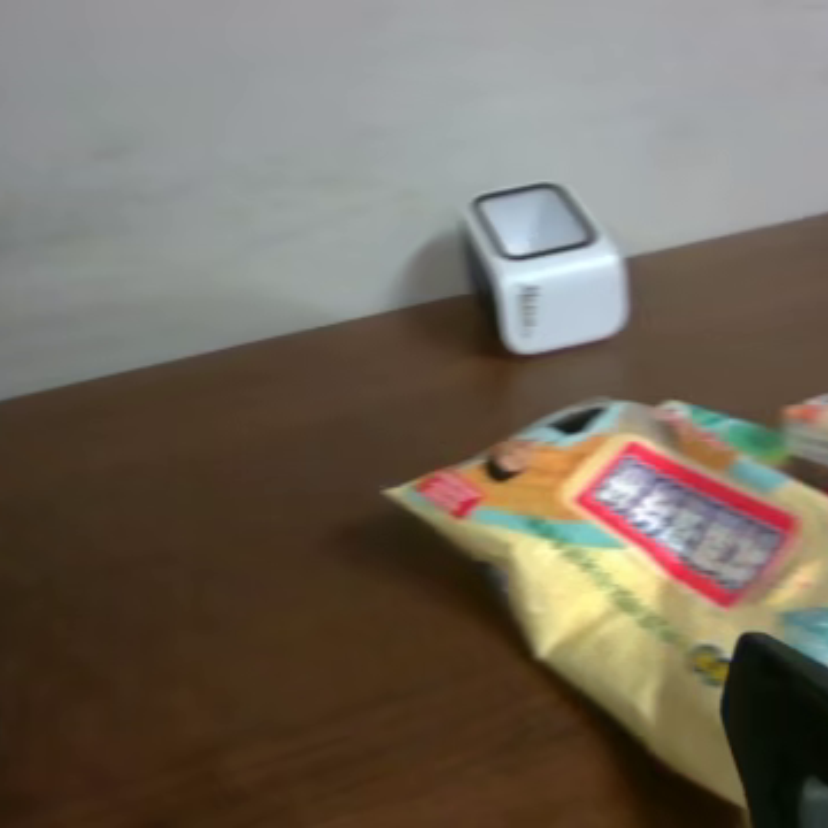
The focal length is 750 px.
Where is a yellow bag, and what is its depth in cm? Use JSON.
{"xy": [661, 543], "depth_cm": 30.1}
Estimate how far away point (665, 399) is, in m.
0.459
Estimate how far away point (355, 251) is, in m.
0.616
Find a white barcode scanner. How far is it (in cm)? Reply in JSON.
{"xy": [548, 267], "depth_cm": 50.9}
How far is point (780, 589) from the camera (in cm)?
25.2
